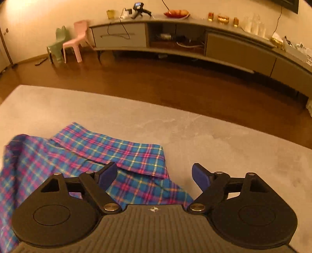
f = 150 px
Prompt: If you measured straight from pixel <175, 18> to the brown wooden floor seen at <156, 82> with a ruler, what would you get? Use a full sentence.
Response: The brown wooden floor seen at <156, 82> lies at a distance from pixel <175, 18> of about 59.2 centimetres.

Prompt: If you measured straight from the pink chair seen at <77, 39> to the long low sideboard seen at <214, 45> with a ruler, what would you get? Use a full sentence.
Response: The long low sideboard seen at <214, 45> lies at a distance from the pink chair seen at <77, 39> of about 154.0 centimetres.

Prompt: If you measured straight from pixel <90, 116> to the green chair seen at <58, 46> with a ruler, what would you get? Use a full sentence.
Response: The green chair seen at <58, 46> lies at a distance from pixel <90, 116> of about 223.3 centimetres.

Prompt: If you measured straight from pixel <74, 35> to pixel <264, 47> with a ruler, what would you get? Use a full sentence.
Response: Pixel <264, 47> lies at a distance from pixel <74, 35> of about 229.3 centimetres.

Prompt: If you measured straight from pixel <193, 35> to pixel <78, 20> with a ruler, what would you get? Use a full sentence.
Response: Pixel <78, 20> lies at a distance from pixel <193, 35> of about 154.2 centimetres.

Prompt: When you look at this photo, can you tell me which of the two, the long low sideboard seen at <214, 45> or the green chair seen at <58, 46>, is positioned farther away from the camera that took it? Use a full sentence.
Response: Between the long low sideboard seen at <214, 45> and the green chair seen at <58, 46>, the greater distance from the camera belongs to the green chair.

